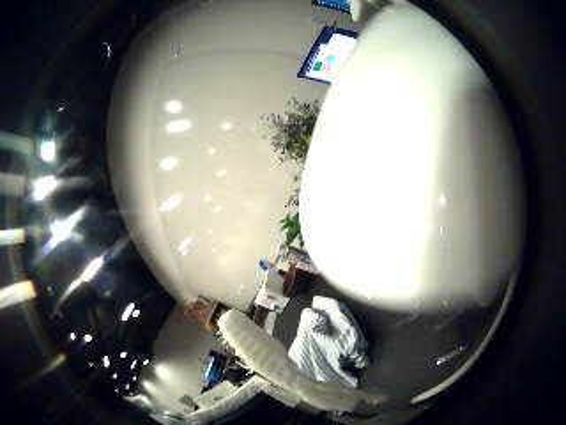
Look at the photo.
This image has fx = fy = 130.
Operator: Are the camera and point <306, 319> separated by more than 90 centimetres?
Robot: nope
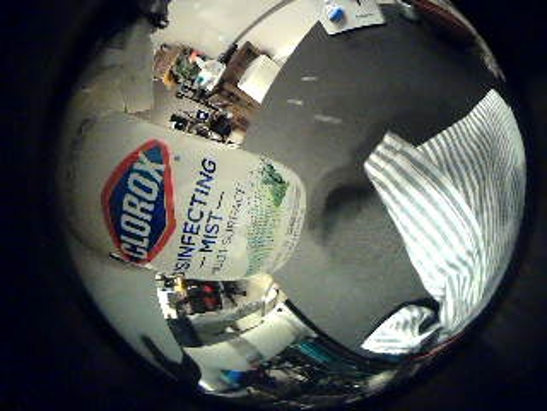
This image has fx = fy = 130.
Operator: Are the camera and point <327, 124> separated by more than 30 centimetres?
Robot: nope
